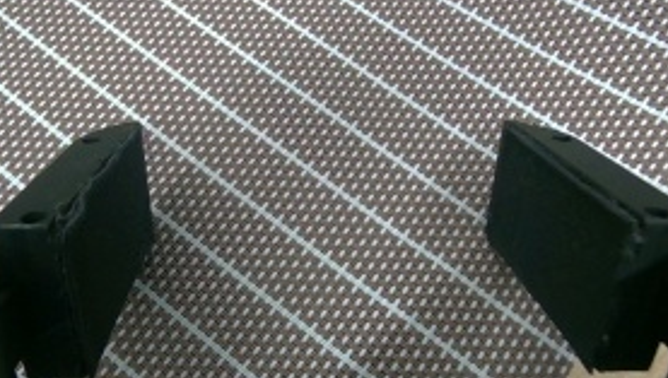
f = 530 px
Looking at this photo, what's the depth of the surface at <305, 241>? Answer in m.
About 0.104 meters

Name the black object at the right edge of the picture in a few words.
A gripper finger

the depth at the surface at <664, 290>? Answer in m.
About 0.070 meters

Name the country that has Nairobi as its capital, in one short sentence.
Nairobi is the capital of Kenya.

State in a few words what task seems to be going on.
No clear task; the gripper is open and empty

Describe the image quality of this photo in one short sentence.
The photo is evenly lit but somewhat soft and grainy.

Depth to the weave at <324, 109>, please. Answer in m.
About 0.113 meters

